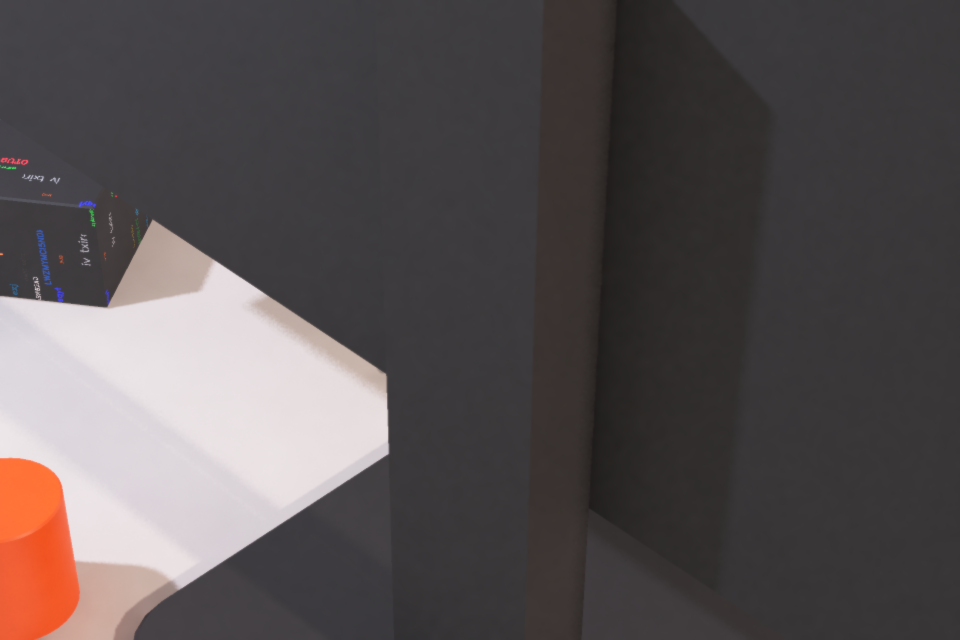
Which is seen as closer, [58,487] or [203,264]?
[58,487]

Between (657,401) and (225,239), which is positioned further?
(225,239)

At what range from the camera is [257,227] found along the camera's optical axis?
0.62 metres

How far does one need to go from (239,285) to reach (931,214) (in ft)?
1.44

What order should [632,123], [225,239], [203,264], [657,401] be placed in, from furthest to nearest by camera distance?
[203,264]
[225,239]
[657,401]
[632,123]

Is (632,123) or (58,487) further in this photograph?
(58,487)

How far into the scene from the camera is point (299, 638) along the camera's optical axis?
644 millimetres

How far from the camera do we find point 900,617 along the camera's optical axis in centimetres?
48.2

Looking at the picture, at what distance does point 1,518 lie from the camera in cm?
63.4

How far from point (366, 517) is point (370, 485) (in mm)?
16

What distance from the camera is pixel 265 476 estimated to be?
2.362ft

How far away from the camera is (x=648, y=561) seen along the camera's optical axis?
0.67 m

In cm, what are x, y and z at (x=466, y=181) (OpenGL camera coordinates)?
(-0.3, 3.4, -48.4)

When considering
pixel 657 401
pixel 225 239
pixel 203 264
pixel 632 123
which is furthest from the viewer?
pixel 203 264

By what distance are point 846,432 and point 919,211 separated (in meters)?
0.07

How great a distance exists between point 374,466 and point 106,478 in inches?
3.87

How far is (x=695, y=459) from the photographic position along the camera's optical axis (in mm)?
512

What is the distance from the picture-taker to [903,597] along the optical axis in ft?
1.57

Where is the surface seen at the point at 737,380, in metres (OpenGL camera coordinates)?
(0.063, -0.015, -0.486)

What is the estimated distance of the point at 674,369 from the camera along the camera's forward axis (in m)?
0.50

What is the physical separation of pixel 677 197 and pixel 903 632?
120 mm

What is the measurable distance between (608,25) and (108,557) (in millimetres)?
317

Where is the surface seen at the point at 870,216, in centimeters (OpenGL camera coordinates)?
(8.5, 2.2, -43.0)
